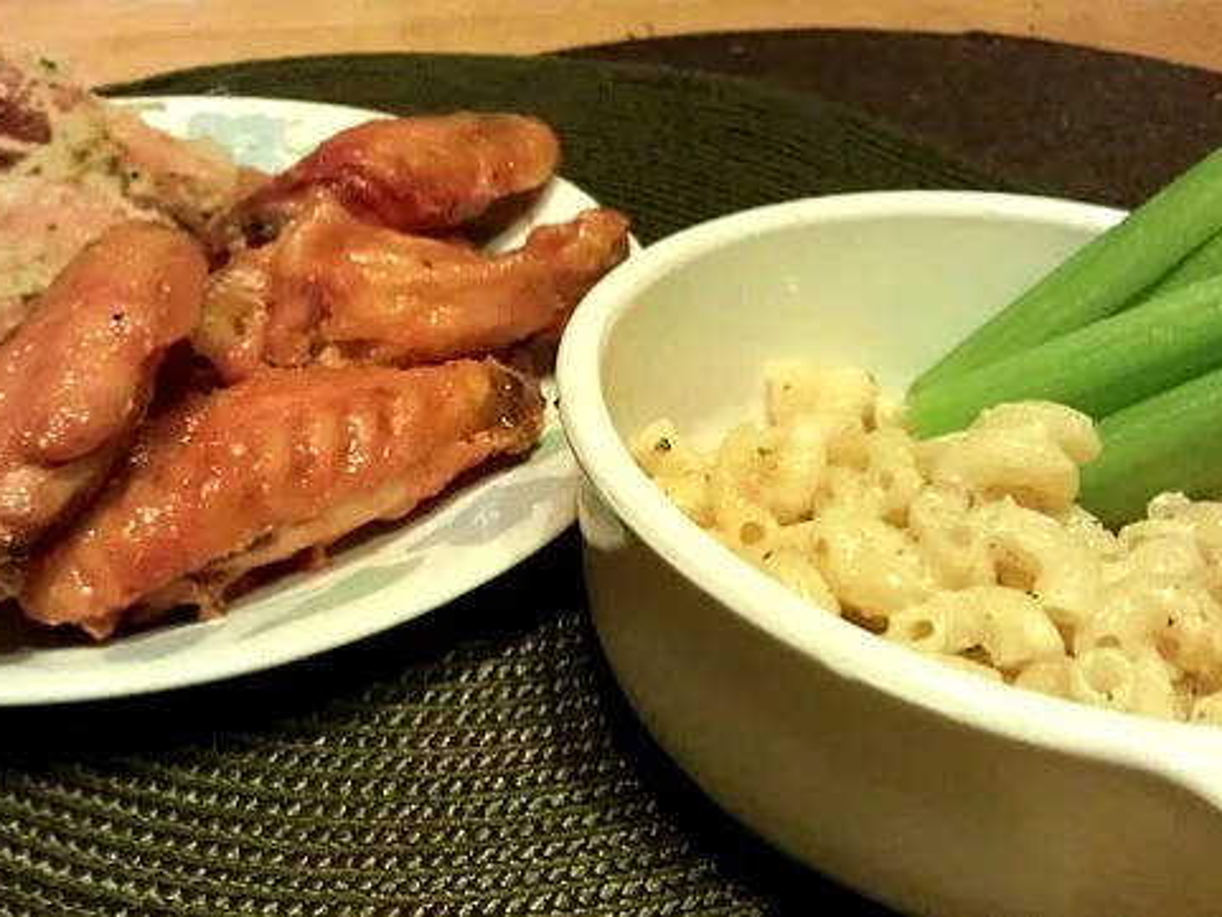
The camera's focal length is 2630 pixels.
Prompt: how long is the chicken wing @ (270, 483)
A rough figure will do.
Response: 0.09 m

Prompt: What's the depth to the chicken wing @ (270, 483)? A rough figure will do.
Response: 0.44 m

